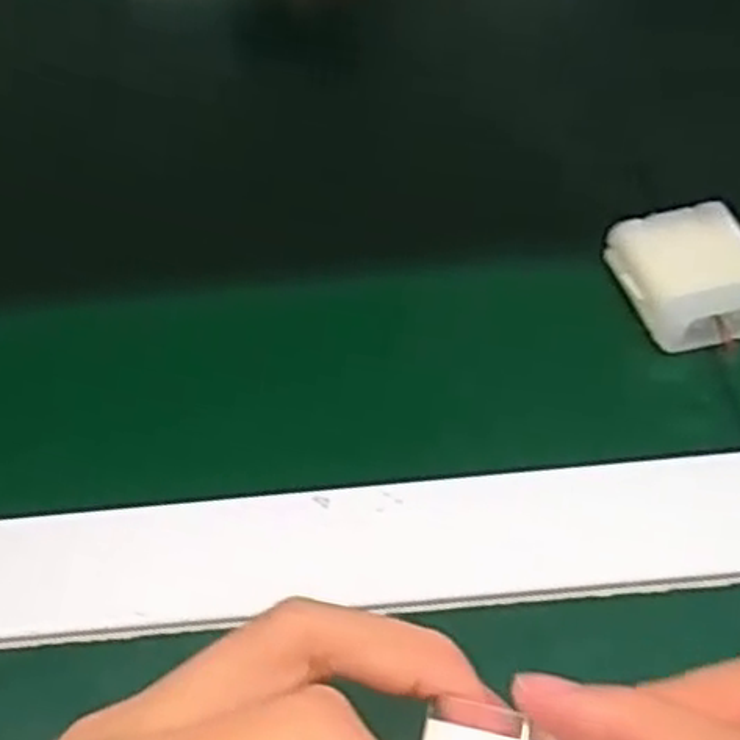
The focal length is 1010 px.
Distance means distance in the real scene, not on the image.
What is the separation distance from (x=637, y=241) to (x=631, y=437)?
70 millimetres

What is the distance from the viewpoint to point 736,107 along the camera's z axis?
0.86 m

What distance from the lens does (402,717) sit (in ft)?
0.70

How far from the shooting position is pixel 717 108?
86.2cm

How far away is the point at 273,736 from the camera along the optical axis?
0.609ft

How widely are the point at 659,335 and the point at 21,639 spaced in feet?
0.74

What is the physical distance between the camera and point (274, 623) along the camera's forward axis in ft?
0.69

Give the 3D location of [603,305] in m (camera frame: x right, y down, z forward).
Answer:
(0.080, -0.021, 0.368)

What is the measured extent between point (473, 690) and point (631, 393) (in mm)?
165

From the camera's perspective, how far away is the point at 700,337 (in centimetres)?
34.7

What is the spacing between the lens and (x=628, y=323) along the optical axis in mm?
361

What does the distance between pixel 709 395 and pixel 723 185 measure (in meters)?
0.59

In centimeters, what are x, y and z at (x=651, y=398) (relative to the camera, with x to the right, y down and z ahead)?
(9.2, 1.0, 34.6)

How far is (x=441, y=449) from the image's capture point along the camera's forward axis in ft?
1.16

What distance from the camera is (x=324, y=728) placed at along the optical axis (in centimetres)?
19.0

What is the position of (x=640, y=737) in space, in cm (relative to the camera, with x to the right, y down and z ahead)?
(4.8, 6.6, 18.2)
